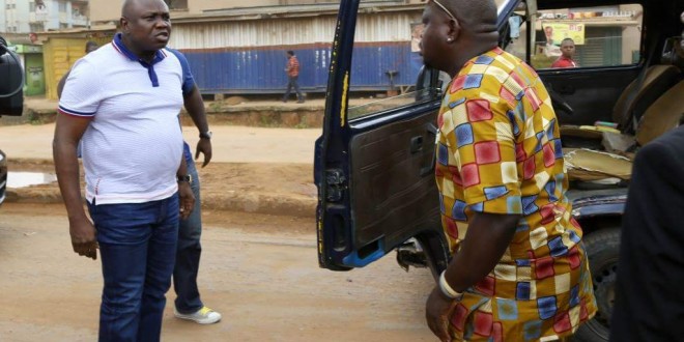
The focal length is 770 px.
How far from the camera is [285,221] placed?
7.43 metres

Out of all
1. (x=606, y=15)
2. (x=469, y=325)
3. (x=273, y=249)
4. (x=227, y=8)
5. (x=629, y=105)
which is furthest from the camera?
(x=227, y=8)

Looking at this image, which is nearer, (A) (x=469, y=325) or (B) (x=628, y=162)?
(A) (x=469, y=325)

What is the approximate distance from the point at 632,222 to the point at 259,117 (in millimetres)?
18529

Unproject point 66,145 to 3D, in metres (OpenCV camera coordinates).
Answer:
(-1.09, -0.10, 3.07)

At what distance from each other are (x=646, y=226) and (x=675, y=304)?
0.12m

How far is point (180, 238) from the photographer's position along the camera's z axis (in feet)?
14.5

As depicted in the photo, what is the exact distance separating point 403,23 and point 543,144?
19.9 meters

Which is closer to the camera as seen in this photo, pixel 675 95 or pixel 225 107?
pixel 675 95

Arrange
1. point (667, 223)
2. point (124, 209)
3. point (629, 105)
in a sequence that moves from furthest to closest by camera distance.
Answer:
point (629, 105) → point (124, 209) → point (667, 223)

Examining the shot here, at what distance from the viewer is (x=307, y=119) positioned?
1884 cm

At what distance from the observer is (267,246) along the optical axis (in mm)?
6473

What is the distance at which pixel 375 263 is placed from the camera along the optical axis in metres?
5.81

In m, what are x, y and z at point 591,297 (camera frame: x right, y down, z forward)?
(0.78, 0.40, 2.43)

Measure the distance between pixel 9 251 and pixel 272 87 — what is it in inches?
689

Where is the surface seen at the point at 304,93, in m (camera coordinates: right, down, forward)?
(-1.12, -2.29, 22.97)

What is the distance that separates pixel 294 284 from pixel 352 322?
862 millimetres

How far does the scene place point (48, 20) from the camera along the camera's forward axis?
59938 mm

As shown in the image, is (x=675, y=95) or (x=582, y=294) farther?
(x=675, y=95)

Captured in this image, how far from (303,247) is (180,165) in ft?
9.52

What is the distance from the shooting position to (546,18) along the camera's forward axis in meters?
7.32

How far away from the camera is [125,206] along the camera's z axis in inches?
125

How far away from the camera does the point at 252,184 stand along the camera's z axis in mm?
8617
